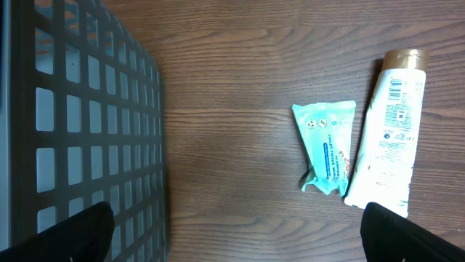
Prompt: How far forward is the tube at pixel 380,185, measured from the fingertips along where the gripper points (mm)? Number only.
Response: 173

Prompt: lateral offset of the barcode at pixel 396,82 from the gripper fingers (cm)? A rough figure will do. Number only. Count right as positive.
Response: +20

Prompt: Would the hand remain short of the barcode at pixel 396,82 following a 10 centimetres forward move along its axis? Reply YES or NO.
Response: YES

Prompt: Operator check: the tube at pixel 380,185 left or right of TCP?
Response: right

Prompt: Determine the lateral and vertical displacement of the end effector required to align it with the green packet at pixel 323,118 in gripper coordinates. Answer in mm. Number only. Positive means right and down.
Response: [+121, +51]

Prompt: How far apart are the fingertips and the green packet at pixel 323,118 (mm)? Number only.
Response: 257

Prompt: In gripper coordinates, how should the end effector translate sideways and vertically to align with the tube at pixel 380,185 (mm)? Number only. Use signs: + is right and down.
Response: [+192, +126]

